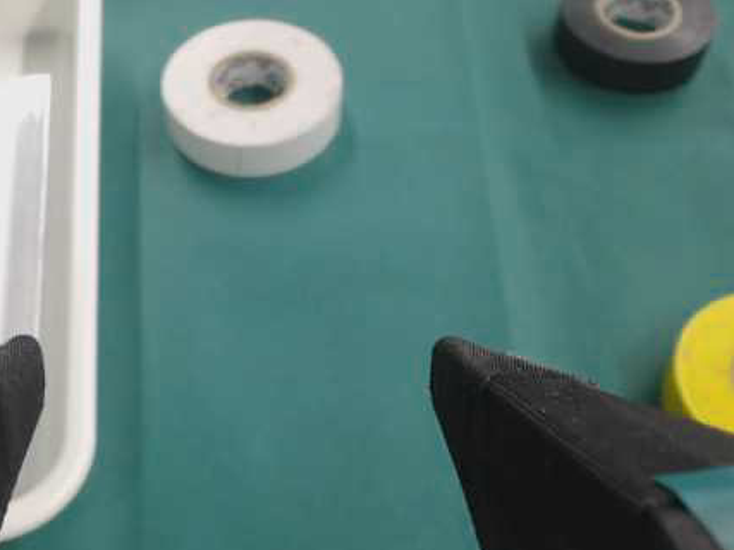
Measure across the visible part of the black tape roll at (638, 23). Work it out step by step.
Real size ≈ 6.3 cm
Opposite edges: (561, 11), (709, 43)
Size in the image = √((709 − 561)² + (43 − 11)²) = 151 px
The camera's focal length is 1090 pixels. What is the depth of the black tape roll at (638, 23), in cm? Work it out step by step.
Depth = focal length × real size ÷ size in the image = 1090 × 6.3 ÷ 151 = 45.5 cm
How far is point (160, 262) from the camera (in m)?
0.429
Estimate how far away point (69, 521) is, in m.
0.367
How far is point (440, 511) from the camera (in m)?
0.363
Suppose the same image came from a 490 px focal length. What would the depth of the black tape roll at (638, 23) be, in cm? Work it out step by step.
Depth = focal length × real size ÷ size in the image = 490 × 6.3 ÷ 151 = 20.4 cm
